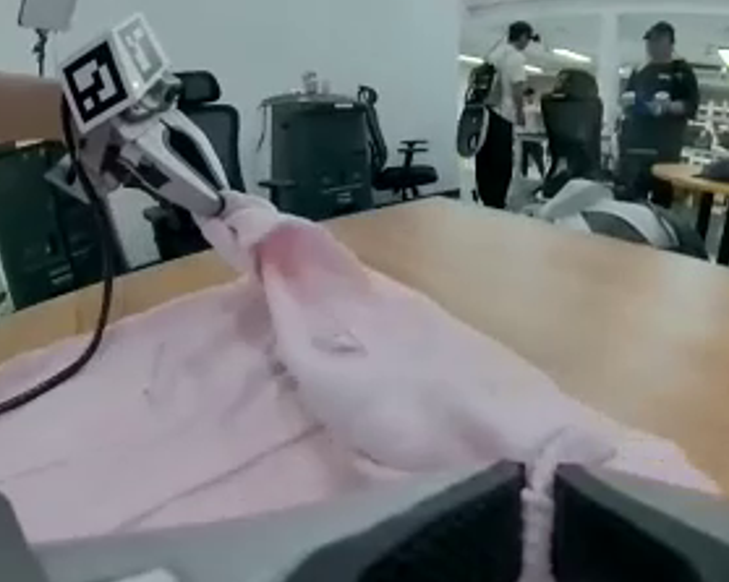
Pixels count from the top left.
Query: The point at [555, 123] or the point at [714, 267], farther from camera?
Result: point at [555, 123]
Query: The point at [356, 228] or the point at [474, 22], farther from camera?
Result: point at [474, 22]
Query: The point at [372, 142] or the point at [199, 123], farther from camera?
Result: point at [372, 142]
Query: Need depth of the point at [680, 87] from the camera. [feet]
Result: 5.7
